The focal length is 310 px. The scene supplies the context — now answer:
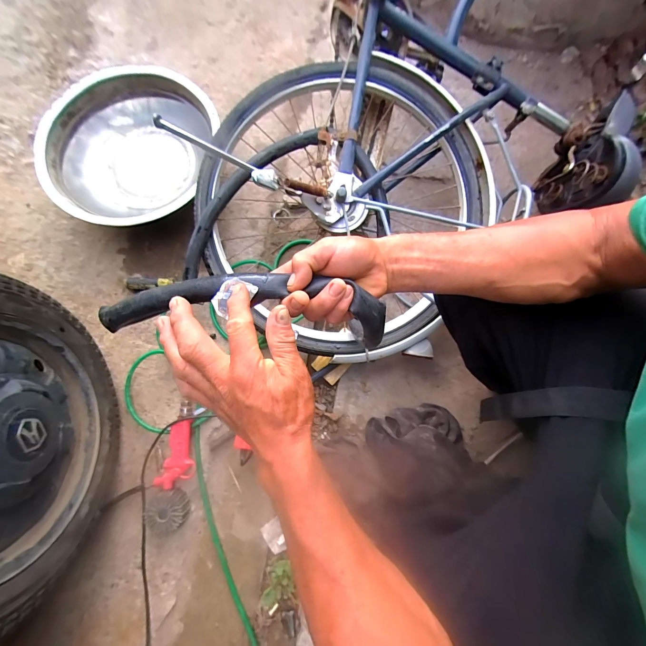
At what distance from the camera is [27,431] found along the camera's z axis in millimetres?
397

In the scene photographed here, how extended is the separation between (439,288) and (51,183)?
2.555ft

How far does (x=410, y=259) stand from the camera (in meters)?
0.330

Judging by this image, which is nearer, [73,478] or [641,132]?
[73,478]

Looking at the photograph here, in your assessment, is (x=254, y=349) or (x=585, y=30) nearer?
(x=254, y=349)

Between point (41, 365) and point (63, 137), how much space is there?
1.737ft

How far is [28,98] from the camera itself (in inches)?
31.07

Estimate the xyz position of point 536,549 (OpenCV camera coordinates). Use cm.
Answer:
(19.9, 21.1, 28.7)

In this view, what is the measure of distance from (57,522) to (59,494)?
0.044m

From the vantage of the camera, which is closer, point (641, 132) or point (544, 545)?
point (544, 545)

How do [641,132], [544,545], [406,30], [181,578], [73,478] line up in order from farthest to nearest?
1. [641,132]
2. [406,30]
3. [181,578]
4. [73,478]
5. [544,545]

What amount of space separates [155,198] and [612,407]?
857mm

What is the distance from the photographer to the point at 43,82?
811 millimetres

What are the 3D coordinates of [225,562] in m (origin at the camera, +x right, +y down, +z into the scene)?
(-0.184, 0.454, 0.581)

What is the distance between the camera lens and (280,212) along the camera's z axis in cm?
73.6

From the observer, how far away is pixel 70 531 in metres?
0.454

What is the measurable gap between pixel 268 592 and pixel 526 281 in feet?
1.988

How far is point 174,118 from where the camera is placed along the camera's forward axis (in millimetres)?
713

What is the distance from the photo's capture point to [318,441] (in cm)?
63.8

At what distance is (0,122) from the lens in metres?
0.776

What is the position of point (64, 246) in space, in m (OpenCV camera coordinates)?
(-0.590, -0.176, 0.703)

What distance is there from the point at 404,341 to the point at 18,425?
58.5 cm

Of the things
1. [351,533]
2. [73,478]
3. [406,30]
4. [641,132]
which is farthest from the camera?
[641,132]
